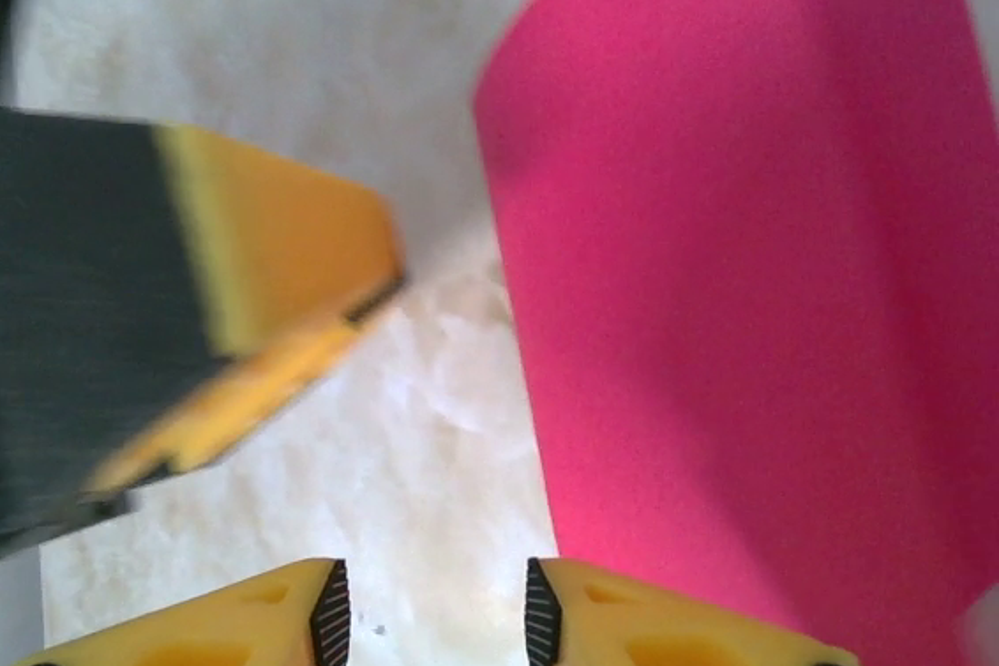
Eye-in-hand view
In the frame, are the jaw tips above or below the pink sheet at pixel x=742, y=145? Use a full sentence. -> In the frame, the jaw tips are below the pink sheet at pixel x=742, y=145.
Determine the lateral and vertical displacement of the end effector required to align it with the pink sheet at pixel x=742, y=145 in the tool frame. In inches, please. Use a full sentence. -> In the gripper's own frame, pointing the fingers straight at the pink sheet at pixel x=742, y=145 calls for a shift of 2.3 in right and 1.8 in up.
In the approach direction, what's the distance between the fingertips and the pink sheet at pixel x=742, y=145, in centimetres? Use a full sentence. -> To be level with the pink sheet at pixel x=742, y=145, the gripper must still advance 6.3 cm.
